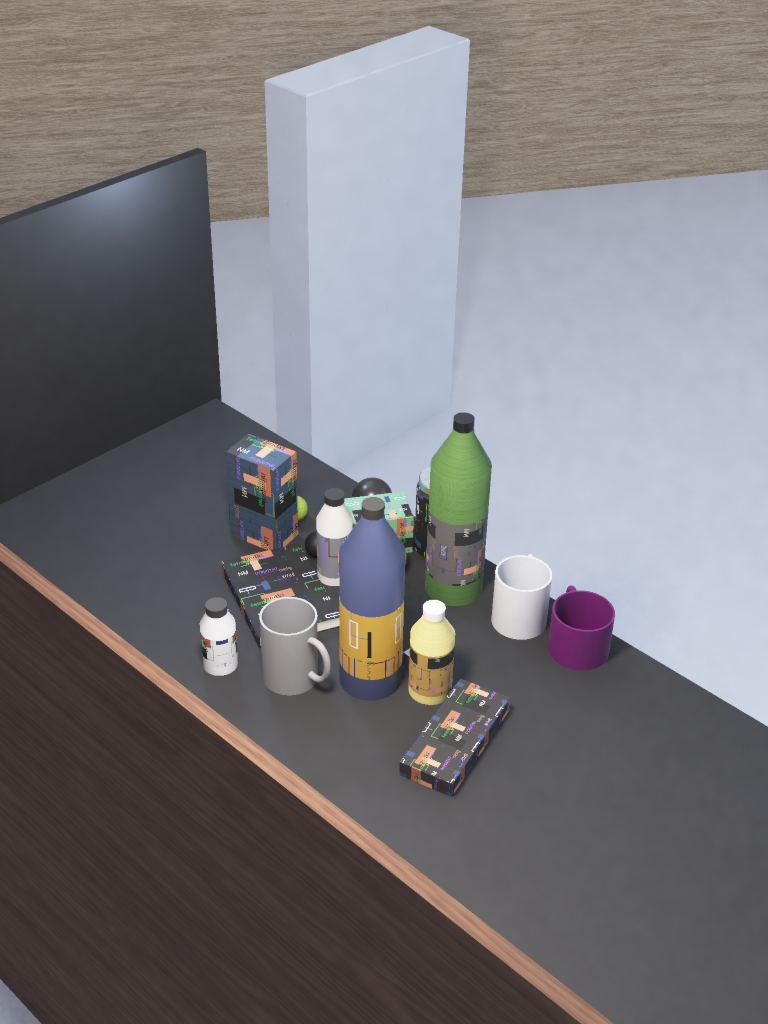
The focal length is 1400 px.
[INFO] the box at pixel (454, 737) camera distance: 186 centimetres
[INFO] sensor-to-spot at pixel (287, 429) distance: 381 centimetres
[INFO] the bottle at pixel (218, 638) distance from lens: 194 centimetres
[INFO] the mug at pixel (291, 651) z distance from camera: 191 centimetres
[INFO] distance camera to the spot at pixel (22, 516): 227 centimetres
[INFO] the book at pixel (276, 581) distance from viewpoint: 212 centimetres
